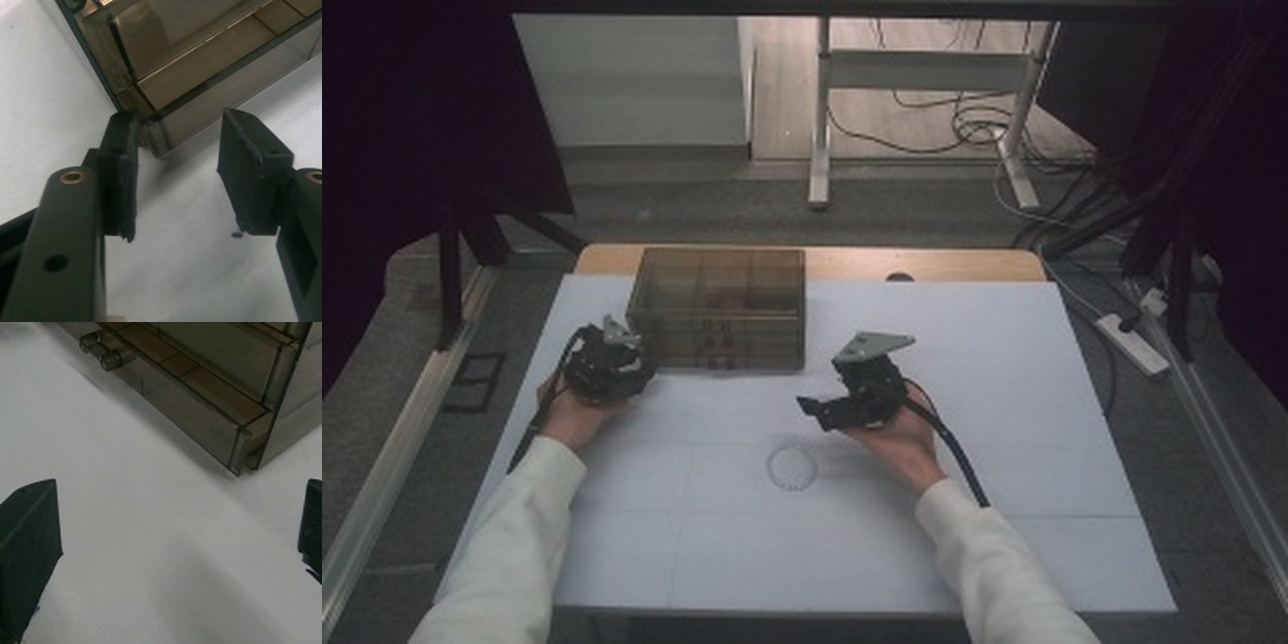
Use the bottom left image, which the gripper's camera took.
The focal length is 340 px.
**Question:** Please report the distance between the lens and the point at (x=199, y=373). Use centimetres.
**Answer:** approx. 16.5 cm

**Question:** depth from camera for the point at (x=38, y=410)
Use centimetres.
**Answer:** approx. 20.2 cm

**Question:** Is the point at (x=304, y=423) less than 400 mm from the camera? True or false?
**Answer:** true

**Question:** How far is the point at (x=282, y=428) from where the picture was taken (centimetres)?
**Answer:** approx. 15.8 cm

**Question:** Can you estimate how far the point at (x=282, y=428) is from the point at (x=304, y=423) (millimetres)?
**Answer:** approx. 24 mm

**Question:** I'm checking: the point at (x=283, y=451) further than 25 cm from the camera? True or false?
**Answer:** false

